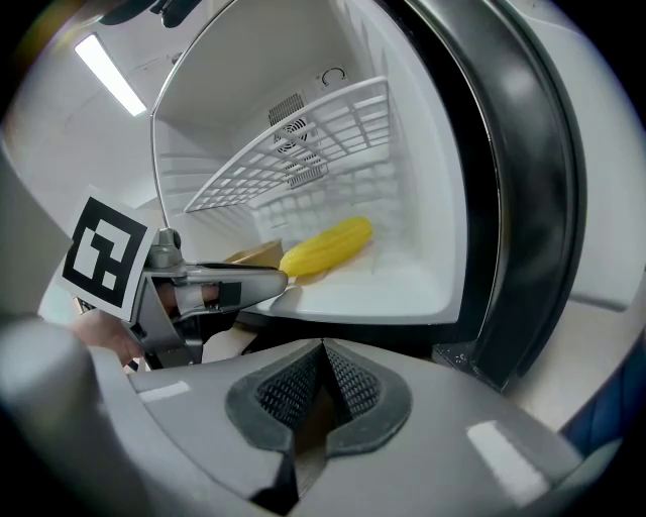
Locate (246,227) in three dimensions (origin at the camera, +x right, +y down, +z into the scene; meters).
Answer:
(-0.196, -0.082, 0.365)

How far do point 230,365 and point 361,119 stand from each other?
24.3 cm

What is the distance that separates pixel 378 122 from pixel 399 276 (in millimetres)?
179

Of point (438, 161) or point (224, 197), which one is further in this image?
point (224, 197)

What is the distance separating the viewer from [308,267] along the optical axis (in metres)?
0.185

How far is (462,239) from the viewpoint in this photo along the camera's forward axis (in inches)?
2.57

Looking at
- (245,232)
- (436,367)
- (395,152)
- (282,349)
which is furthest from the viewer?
(245,232)

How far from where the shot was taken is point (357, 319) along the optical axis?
0.113 metres

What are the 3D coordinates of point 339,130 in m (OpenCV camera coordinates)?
(0.019, -0.144, 0.140)

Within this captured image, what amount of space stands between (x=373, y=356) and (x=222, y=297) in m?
0.115

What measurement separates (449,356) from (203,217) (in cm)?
42.0

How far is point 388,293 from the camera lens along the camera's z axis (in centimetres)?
12.2

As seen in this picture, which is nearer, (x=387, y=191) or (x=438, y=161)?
(x=438, y=161)

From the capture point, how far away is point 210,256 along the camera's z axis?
0.276 meters

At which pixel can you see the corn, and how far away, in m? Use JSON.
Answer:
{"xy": [326, 248], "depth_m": 0.188}

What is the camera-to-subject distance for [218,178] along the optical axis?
169 millimetres

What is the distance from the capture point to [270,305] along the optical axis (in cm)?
16.2

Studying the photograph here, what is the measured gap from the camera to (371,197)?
10.36 inches
